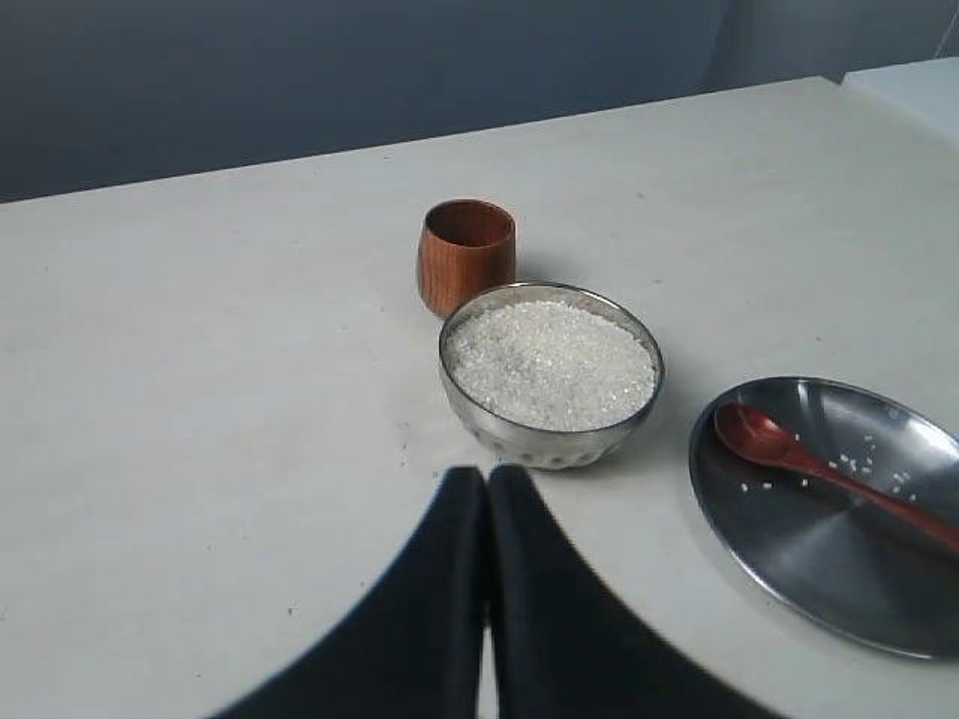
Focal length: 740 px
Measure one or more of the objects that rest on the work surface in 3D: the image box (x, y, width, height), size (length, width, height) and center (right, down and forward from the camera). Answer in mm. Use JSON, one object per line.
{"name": "metal bowl", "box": [439, 283, 226, 187], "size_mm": [136, 127, 62], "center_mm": [36, 21, 480]}

